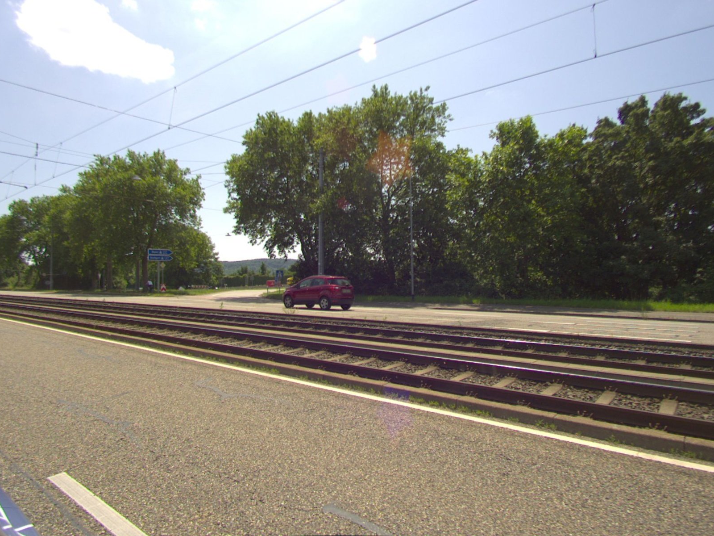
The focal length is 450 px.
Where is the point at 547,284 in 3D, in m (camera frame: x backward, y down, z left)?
(-28.12, 1.02, -11.80)

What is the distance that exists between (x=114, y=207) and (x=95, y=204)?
9.27 ft

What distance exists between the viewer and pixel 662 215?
27.8m

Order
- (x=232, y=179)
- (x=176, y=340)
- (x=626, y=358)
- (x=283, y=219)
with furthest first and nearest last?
1. (x=283, y=219)
2. (x=232, y=179)
3. (x=176, y=340)
4. (x=626, y=358)

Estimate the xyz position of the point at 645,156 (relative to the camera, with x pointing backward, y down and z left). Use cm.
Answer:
(-2637, -626, -1666)

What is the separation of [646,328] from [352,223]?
21.5 meters

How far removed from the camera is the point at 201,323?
15160mm

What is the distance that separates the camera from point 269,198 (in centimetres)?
3995

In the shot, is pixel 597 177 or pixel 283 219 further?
pixel 283 219

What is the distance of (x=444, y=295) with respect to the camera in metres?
30.7

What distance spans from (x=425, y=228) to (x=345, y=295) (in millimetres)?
13678

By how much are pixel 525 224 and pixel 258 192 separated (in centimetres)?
2309

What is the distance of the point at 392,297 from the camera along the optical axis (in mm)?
33998

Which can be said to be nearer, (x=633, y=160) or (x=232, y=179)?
(x=633, y=160)

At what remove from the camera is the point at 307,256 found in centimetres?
4056

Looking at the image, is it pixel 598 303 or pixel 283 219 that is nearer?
pixel 598 303

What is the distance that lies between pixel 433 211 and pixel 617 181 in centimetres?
1218

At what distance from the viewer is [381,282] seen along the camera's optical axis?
3908 cm

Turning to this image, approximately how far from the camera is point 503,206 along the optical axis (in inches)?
1005

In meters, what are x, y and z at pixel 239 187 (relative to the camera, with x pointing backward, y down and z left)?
(-38.81, -6.85, 10.38)

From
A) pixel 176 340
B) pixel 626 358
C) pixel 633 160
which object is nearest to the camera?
pixel 626 358

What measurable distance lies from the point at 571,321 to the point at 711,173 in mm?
15293

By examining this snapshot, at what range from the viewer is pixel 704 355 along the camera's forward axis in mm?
8571
